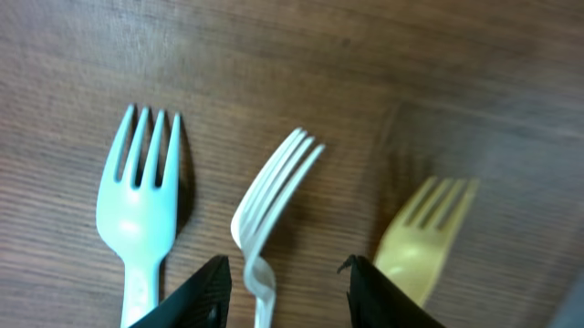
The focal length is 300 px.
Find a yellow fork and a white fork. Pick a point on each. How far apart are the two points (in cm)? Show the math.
Yellow fork: pixel (415, 239), depth ≈ 10.6 cm
White fork: pixel (138, 210), depth ≈ 9.4 cm
Difference across the image ≈ 9.4 cm
Depth difference = 10.6 - 9.4 = 1.2 cm
Straight-line distance = √(difference across the image² + depth difference²) = √(9.4² + 1.2²) = 9.5 cm
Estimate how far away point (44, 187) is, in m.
0.103
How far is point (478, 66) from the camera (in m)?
0.095
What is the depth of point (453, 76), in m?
0.096
